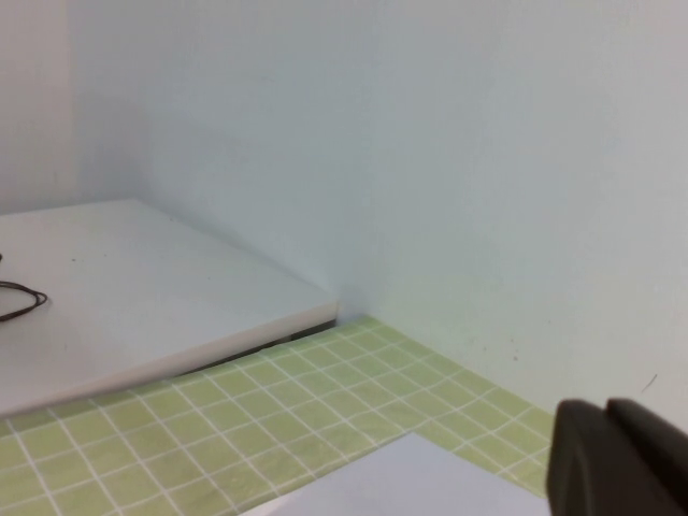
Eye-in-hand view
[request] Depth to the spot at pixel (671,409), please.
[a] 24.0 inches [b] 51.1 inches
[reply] a
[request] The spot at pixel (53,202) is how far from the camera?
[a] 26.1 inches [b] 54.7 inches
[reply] b
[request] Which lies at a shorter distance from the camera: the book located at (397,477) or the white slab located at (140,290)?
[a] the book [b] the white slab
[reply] a
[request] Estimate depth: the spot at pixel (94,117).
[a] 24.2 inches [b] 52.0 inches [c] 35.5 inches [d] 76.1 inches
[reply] b
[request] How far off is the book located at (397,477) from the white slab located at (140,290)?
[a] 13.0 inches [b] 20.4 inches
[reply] b
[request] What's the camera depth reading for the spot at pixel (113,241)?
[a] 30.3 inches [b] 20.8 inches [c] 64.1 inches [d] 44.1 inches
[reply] d
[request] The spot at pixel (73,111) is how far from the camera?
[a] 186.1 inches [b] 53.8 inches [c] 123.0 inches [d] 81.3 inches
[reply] b
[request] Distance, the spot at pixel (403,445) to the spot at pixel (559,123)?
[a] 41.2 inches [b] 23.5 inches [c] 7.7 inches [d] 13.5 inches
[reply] d
